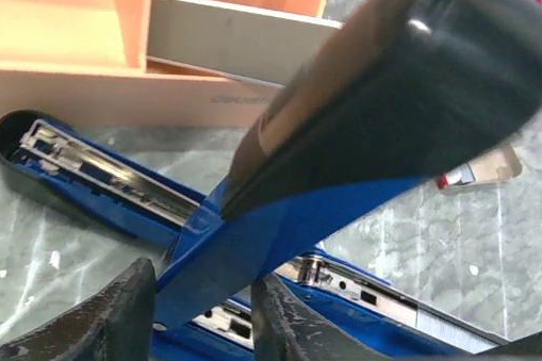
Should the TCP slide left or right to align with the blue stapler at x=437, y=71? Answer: Confirmed: right.
